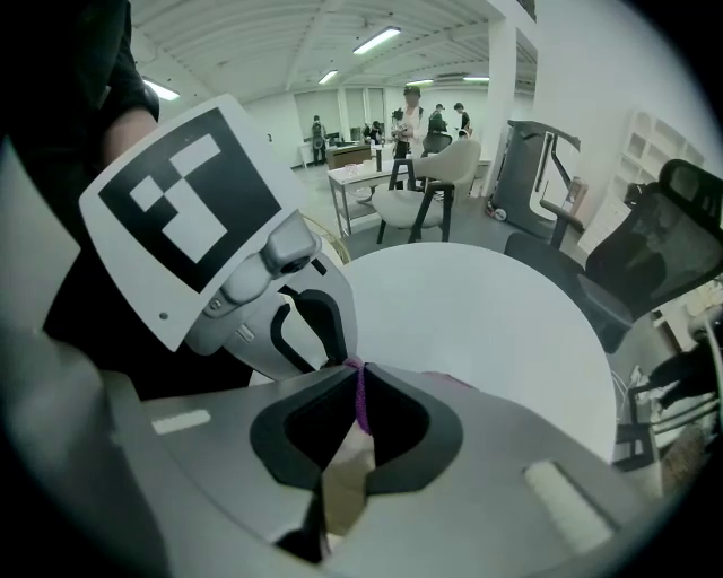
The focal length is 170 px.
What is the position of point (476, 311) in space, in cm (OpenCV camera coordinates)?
(15.7, 3.9, 20.6)

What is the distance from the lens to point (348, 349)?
143mm

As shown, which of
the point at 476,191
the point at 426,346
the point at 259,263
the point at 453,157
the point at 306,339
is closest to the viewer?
the point at 259,263

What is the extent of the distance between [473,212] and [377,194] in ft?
4.659

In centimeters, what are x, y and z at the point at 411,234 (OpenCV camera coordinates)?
(25.2, -23.7, 80.7)

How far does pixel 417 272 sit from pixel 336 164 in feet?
11.371

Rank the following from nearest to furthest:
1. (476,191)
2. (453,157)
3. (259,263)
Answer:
(259,263) → (453,157) → (476,191)

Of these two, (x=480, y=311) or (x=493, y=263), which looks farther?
(x=493, y=263)

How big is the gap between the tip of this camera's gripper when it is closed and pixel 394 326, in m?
0.118

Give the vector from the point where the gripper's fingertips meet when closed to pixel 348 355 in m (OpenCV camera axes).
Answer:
(-0.004, 0.011, 0.036)

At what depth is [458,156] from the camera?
70.6cm

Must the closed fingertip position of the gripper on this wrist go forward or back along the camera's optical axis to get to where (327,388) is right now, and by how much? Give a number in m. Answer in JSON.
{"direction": "back", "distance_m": 0.046}

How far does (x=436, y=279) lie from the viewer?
24.9 centimetres

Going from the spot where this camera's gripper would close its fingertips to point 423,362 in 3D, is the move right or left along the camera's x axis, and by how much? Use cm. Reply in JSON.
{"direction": "right", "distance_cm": 7.8}

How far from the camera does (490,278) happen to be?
0.234m

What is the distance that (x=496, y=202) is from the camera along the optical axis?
149.2 centimetres

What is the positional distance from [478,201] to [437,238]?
1.179 meters

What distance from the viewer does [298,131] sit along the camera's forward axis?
12.661 feet

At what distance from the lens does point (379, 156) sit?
1180 mm

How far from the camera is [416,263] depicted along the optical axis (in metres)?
0.275

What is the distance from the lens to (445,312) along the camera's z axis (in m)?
0.213

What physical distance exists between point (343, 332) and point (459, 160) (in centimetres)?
101.3

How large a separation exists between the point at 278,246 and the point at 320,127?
19.836 ft

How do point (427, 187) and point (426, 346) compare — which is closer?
point (426, 346)

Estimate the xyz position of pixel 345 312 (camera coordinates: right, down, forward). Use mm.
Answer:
(-13, 25, 142)

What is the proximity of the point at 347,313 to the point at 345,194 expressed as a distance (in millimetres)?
1355
